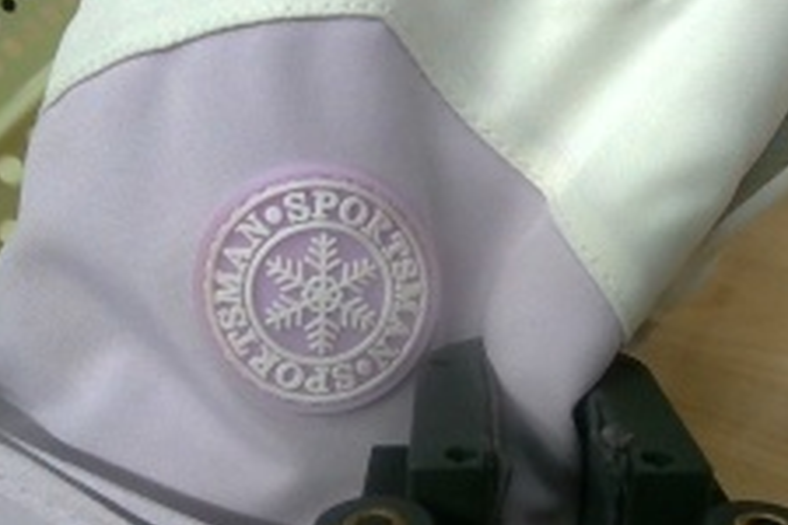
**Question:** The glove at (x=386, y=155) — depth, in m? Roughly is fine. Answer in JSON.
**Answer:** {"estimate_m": 0.09}

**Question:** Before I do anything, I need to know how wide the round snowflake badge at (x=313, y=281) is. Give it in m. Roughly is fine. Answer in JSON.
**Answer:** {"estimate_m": 0.03}

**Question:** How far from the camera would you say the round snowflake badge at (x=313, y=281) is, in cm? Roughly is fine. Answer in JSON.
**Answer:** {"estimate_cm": 9}

